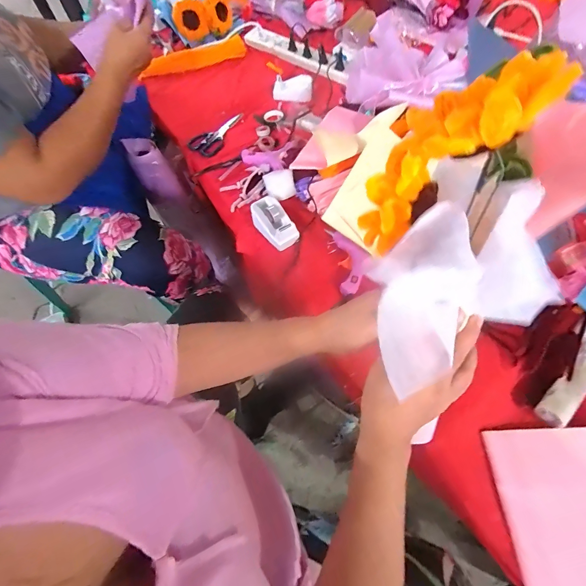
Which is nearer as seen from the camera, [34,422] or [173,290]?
[34,422]

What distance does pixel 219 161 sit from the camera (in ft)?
2.46

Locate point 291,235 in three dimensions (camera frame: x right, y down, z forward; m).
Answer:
(-0.001, -0.107, 0.602)

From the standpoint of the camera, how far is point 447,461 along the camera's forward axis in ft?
1.48

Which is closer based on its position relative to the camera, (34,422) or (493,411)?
(34,422)

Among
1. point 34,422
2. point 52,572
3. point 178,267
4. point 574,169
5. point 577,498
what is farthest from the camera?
point 178,267

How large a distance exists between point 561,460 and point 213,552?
447 mm

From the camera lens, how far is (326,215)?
568 mm

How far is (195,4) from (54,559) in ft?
4.13

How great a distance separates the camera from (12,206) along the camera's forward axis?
62.7 cm

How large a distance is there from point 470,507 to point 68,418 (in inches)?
18.12

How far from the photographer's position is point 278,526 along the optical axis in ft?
1.23

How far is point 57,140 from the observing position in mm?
570

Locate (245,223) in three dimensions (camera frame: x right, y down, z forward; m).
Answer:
(-0.095, -0.142, 0.662)

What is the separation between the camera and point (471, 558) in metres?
0.72

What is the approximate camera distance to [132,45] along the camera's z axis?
59.5cm

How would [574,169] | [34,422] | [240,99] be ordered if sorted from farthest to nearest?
1. [240,99]
2. [574,169]
3. [34,422]

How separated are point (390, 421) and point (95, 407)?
24.3cm

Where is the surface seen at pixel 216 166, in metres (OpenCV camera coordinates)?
(-0.168, -0.282, 0.729)

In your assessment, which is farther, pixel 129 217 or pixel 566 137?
pixel 129 217

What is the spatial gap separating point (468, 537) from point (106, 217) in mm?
1051

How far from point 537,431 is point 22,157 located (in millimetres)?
901

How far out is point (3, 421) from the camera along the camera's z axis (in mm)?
189
